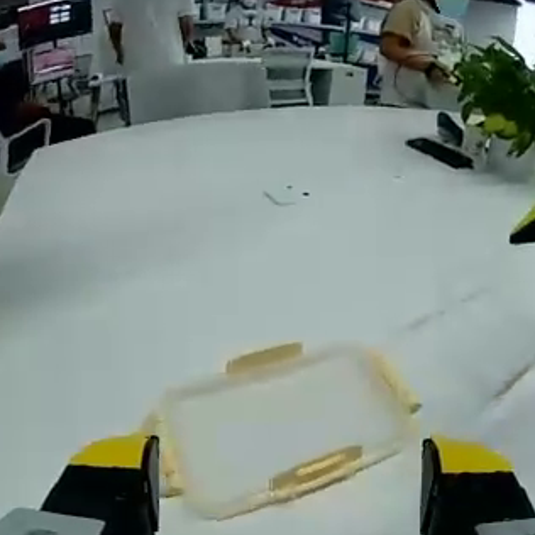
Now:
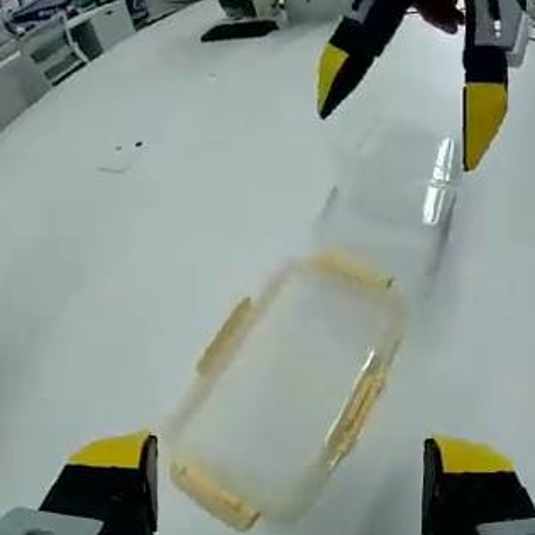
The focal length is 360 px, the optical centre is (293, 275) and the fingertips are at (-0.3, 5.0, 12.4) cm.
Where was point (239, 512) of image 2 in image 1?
[167, 478]
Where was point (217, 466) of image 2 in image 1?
[181, 446]
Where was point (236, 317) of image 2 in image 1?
[282, 351]
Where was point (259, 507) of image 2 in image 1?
[186, 489]
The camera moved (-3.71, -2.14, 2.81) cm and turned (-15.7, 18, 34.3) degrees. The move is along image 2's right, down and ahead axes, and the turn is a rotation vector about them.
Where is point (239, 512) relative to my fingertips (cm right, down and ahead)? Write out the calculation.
Match in image 1: (167, 478)
Lens distortion: too large to triangulate
Estimated depth ≈ 18.5 cm
Right of the camera ≈ -3.3 cm
Down from the camera ≈ 14.6 cm
From the fingertips = (right, down, depth) - fingertips = (-3.3, 14.6, 18.5) - (-0.3, 5.0, 12.4) = (-3.0, 9.6, 6.1) cm
Between the fingers? no
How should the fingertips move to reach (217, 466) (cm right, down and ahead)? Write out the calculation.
Match in image 1: (181, 446)
Lens distortion: too large to triangulate
Estimated depth ≈ 20.4 cm
Right of the camera ≈ -4.9 cm
Down from the camera ≈ 12.3 cm
From the fingertips = (right, down, depth) - fingertips = (-4.9, 12.3, 20.4) - (-0.3, 5.0, 12.4) = (-4.6, 7.3, 8.0) cm
Between the fingers? no
